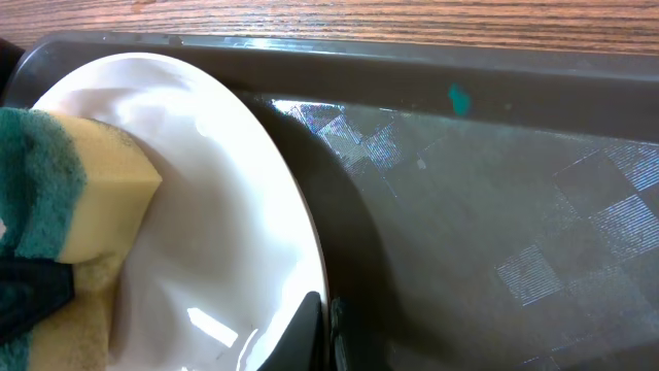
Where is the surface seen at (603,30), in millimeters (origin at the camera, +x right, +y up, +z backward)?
(72, 40, -86)

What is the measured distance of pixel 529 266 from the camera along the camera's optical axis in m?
0.09

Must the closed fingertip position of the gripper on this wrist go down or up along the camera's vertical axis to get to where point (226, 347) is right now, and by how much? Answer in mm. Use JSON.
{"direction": "down", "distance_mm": 24}

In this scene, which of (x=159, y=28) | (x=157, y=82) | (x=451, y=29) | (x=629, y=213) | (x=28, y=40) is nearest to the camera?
(x=629, y=213)

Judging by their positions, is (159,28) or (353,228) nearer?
(353,228)

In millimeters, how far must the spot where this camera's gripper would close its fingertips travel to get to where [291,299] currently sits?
17

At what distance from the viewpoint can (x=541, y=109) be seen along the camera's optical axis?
84 millimetres

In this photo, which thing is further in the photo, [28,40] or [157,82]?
[28,40]

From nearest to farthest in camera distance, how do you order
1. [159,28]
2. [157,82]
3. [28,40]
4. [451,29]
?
1. [451,29]
2. [157,82]
3. [159,28]
4. [28,40]

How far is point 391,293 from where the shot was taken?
0.10 metres

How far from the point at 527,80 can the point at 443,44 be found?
0.03m

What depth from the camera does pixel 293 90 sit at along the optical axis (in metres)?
0.12

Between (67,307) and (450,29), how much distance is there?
0.555ft

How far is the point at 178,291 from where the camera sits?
0.429 ft

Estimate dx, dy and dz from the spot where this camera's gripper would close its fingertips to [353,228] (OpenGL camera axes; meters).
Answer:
(0.009, 0.021, -0.013)

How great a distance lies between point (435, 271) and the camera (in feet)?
0.32

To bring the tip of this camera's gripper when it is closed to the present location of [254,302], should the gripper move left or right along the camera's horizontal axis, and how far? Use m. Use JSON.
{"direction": "left", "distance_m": 0.025}

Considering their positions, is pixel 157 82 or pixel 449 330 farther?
pixel 157 82

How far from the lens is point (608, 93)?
7.5cm

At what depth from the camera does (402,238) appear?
101mm

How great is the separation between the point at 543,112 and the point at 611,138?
0.056 ft

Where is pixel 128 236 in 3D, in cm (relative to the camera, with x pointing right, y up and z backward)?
(-8.2, -2.2, -13.8)

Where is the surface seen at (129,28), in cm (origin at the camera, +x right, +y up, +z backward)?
(-9.6, 7.6, -16.0)

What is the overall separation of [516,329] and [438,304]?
20 millimetres

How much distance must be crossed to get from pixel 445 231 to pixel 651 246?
0.05 metres

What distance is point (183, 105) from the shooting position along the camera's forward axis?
12.9 centimetres
